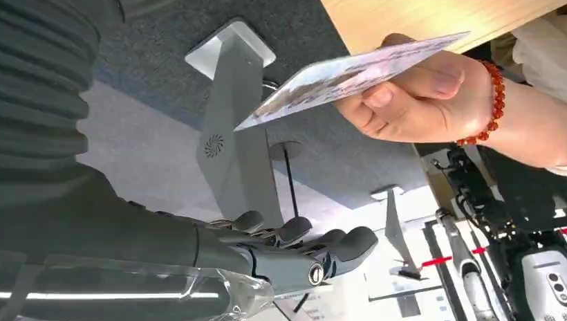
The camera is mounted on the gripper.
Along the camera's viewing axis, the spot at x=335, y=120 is 1.97 meters out.
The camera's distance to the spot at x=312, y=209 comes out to 3.60 meters.
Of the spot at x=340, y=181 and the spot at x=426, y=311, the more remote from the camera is the spot at x=426, y=311.
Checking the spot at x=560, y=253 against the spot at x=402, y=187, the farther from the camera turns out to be the spot at x=402, y=187.
